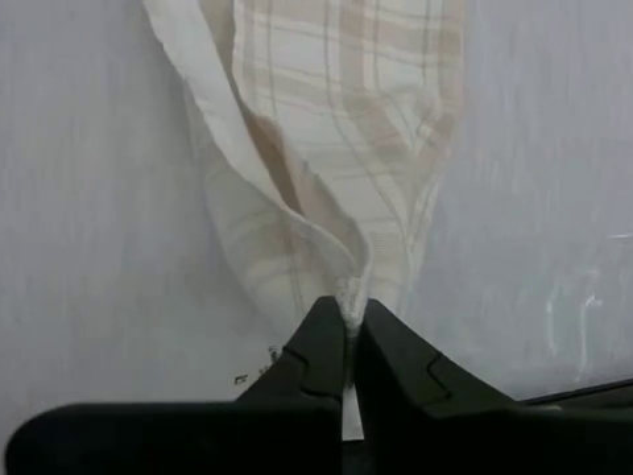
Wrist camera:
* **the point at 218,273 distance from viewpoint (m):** 0.289
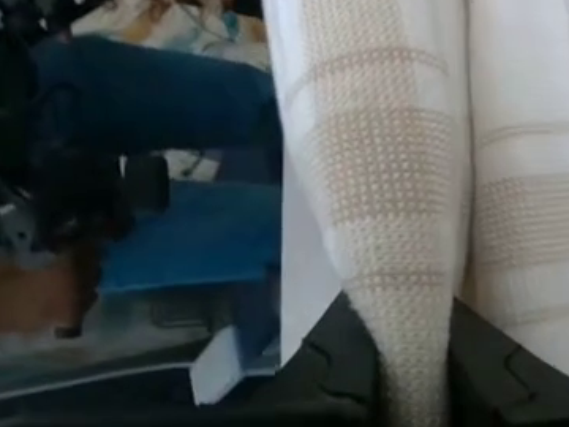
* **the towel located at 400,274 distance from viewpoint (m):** 0.082
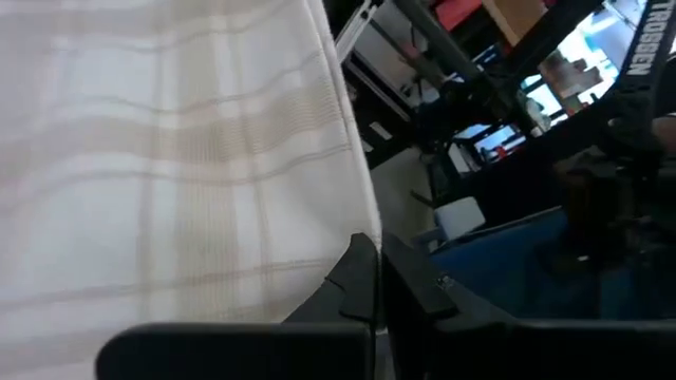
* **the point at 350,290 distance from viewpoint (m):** 0.068
